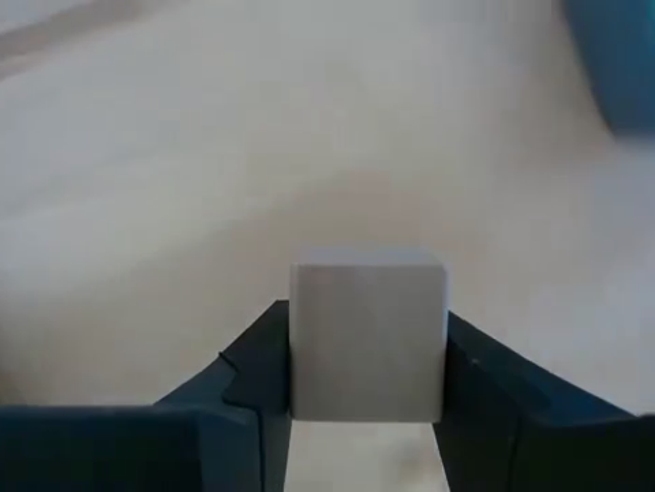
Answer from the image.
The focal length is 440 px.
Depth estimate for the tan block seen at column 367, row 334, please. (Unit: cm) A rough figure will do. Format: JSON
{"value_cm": 8}
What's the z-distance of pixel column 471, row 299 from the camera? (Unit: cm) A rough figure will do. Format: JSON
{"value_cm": 24}
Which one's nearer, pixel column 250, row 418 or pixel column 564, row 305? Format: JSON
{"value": "pixel column 250, row 418"}
